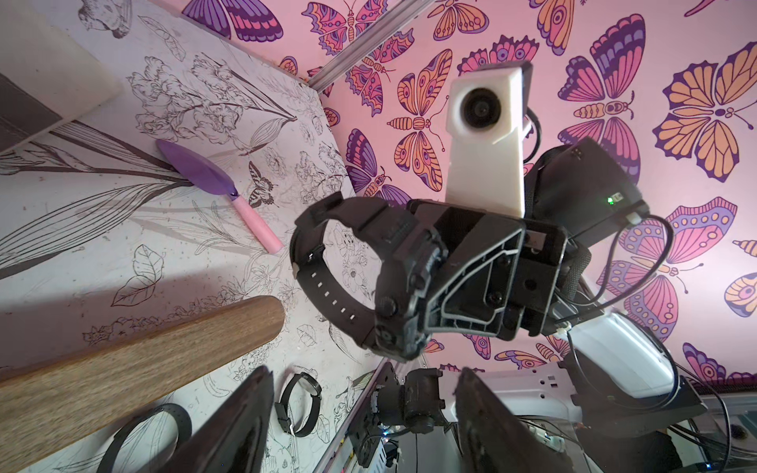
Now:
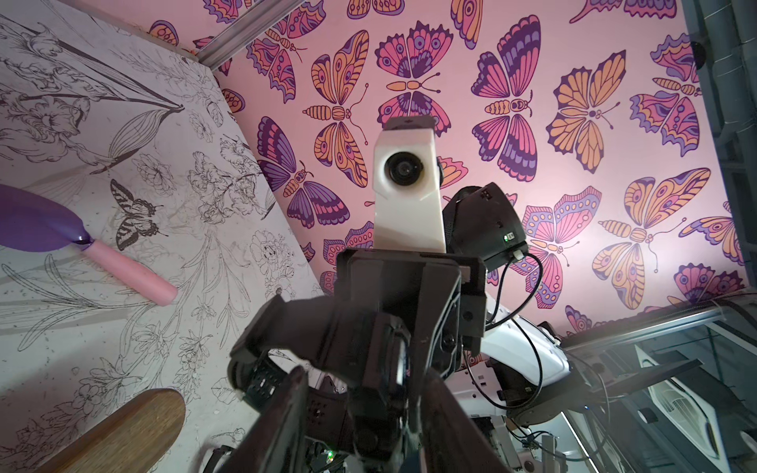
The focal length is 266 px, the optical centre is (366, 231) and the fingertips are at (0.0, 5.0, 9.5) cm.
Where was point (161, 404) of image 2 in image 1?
[271, 304]
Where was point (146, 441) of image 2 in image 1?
[261, 324]
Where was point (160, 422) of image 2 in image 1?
[269, 316]
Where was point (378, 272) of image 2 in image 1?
[439, 214]
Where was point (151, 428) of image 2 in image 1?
[264, 318]
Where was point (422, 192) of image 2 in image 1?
[498, 133]
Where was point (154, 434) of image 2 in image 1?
[265, 323]
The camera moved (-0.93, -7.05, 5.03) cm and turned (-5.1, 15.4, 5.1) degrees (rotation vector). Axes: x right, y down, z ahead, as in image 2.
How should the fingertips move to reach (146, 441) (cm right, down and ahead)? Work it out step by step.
Same point in image 1: (261, 324)
Lens distortion: small
With the camera's turn undone = (261, 324) rotated by (5.1, -15.4, -5.1) degrees = (181, 324)
Disparity in y = 324 - 441 = -117 px
Pixels from centre = 324 - 231 = 93 px
Depth = (focal length * move down - pixels from centre * move ahead) / disparity = (266 * (-7.05) - 93 * 5.03) / (-117) = (-1875.3 - 467.79) / (-117) = -2343.09 / (-117) = 20.0 cm
Right of the camera ~ -16.6 cm
Down from the camera ~ 14.8 cm
Offset = (right, down, depth) - fingertips = (-16.6, 14.8, 20.0) - (0.0, 5.0, 9.5) = (-16.6, 9.8, 10.5) cm
Would the fingertips close on that exact spot? no
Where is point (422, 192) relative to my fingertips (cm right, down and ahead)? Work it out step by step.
Same point in image 1: (498, 133)
Lens distortion: small
With the camera's turn undone = (498, 133) rotated by (5.1, -15.4, -5.1) degrees = (411, 107)
Disparity in y = 107 - 192 = -85 px
Pixels from centre = 107 - 231 = -124 px
Depth = (focal length * move down - pixels from centre * move ahead) / disparity = (266 * (-7.05) - (-124) * 5.03) / (-85) = (-1875.3 - (-623.72)) / (-85) = -1251.58 / (-85) = 14.7 cm
Right of the camera = (x - centre x) * depth / focal length = (422 - 366) * 14.7 / 266 = 3.1 cm
Down from the camera = (y - centre y) * depth / focal length = (192 - 231) * 14.7 / 266 = -2.2 cm
Offset = (right, down, depth) - fingertips = (3.1, -2.2, 14.7) - (0.0, 5.0, 9.5) = (3.1, -7.2, 5.2) cm
Would the fingertips close on that exact spot? no
